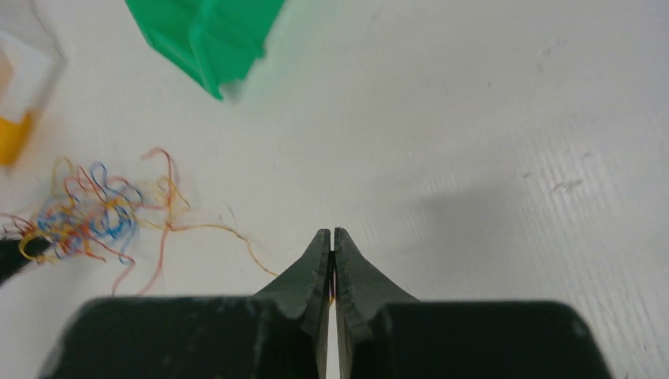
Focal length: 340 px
### How far left or right should I steer the arm to line up with the green plastic bin located at <207, 33> in centimetres? No need to be exact. Use signs: + is right.
-10

### How far forward until the jaws are level with the green plastic bin located at <207, 33> in centimetres? No need to be exact.
19

